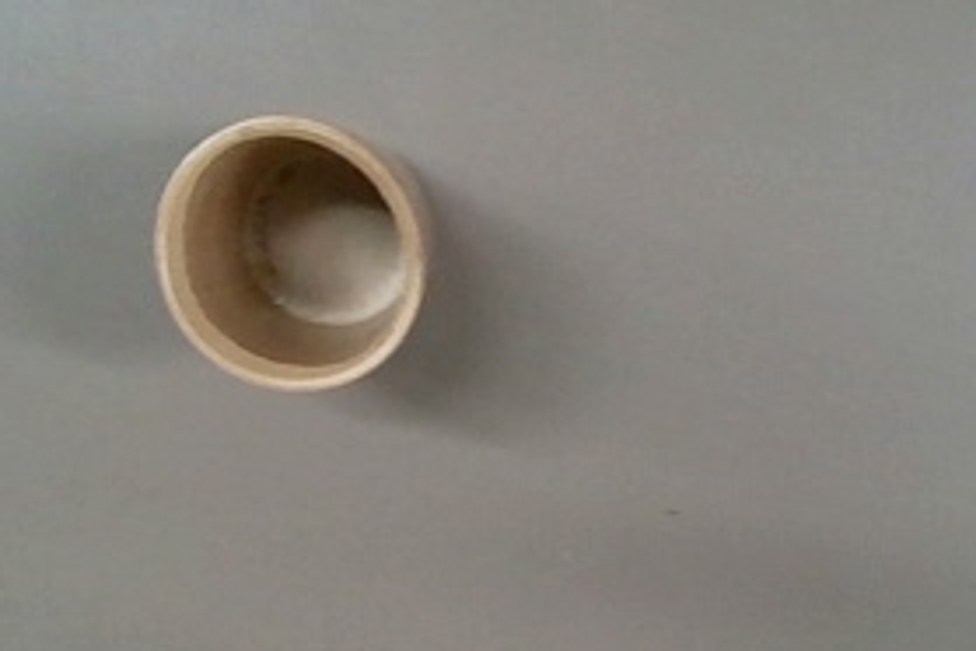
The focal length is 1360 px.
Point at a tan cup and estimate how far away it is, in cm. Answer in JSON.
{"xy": [288, 229], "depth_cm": 51.5}
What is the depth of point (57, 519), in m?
0.55
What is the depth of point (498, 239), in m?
0.53
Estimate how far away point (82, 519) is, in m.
0.55
